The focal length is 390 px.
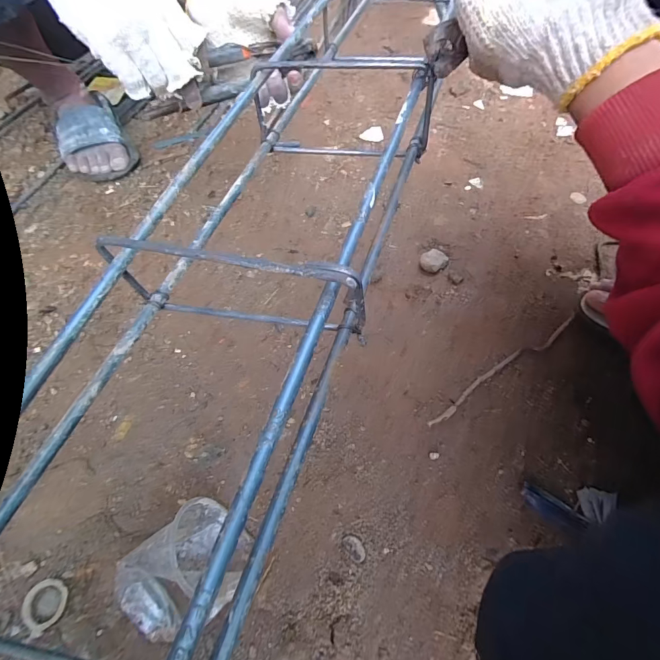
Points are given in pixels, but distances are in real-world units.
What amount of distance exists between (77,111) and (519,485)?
86.3 centimetres

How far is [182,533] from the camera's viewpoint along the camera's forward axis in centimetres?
35.7

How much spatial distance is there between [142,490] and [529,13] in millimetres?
486

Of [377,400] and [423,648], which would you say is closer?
[423,648]

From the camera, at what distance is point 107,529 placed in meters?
0.369

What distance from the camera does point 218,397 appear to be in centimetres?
44.4

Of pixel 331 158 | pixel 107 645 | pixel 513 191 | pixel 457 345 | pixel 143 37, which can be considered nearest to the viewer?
pixel 107 645

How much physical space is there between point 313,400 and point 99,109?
0.742 metres

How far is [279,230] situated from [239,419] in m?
0.295

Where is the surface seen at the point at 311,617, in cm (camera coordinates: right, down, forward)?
(-1.6, 24.8, 33.1)

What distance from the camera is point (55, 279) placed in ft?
1.797

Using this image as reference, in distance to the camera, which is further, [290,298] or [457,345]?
[290,298]

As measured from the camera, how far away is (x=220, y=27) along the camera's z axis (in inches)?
17.39

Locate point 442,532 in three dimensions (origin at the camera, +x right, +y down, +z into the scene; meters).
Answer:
(0.106, 0.190, 0.361)

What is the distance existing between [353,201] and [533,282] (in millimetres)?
292

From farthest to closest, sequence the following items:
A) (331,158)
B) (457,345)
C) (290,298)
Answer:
(331,158)
(290,298)
(457,345)

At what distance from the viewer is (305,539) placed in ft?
1.193

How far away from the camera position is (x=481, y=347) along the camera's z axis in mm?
462

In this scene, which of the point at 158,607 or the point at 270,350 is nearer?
the point at 158,607

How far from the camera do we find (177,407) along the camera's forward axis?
43.8cm

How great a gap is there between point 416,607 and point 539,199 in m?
0.570

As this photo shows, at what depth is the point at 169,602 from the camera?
31.6cm

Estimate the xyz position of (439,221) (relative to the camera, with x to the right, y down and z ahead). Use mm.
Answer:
(165, -163, 579)
